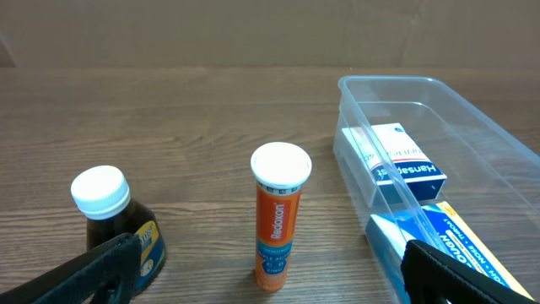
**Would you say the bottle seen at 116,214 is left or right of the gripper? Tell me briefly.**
From what I can see, left.

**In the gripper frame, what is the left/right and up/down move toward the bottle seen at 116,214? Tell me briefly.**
Go 9.9 cm left and 4.1 cm down.

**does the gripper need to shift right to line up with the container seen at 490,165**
yes

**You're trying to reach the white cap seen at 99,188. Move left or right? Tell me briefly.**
Easy: left.

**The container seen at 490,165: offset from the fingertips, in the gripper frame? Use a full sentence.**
It's 21.9 cm right, 5.9 cm down and 16.7 cm forward in the gripper's frame.

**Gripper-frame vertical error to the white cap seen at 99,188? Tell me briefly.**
It's 2.0 cm down in the gripper's frame.

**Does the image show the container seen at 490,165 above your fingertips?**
Yes.

